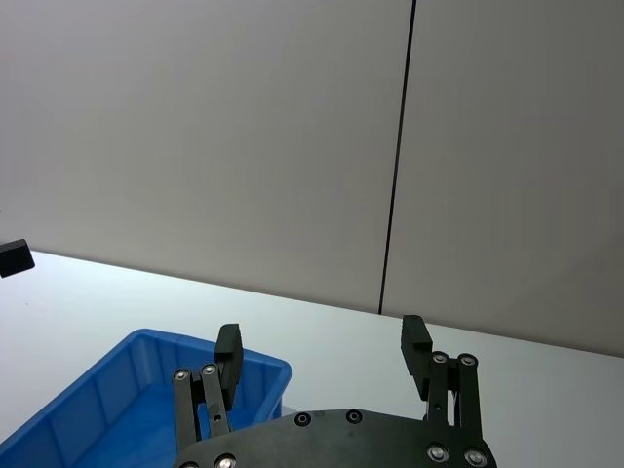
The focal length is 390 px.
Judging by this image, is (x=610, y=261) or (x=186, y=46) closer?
(x=610, y=261)

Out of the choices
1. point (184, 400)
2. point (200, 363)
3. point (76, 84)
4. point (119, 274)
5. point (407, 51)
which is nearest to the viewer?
point (184, 400)

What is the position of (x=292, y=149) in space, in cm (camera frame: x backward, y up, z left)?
(-52.6, 11.7, 2.3)

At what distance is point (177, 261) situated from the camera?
25.73 inches

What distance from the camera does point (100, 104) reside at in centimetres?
58.1

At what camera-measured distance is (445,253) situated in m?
0.52

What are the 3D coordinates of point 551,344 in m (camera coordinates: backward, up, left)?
(-0.517, -0.150, -0.328)

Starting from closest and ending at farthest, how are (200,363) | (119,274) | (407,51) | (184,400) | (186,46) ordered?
(184,400) < (200,363) < (407,51) < (186,46) < (119,274)

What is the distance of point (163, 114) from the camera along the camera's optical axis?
1.855 feet

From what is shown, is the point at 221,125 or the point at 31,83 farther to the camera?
the point at 31,83

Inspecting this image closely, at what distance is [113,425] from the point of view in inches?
14.76

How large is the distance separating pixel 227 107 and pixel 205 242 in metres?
0.22

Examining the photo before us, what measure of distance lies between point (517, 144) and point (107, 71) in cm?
56.4

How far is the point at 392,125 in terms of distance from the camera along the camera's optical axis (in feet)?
1.57

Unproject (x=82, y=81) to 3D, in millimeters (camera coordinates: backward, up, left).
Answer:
(-574, 231, 343)

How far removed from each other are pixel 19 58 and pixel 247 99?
0.39 meters

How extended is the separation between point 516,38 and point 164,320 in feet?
1.83

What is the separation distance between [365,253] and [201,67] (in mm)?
344

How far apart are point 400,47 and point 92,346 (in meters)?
0.53

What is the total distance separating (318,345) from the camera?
50.3 centimetres

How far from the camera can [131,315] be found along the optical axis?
0.55 meters

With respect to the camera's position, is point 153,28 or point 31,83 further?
point 31,83

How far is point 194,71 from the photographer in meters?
0.53
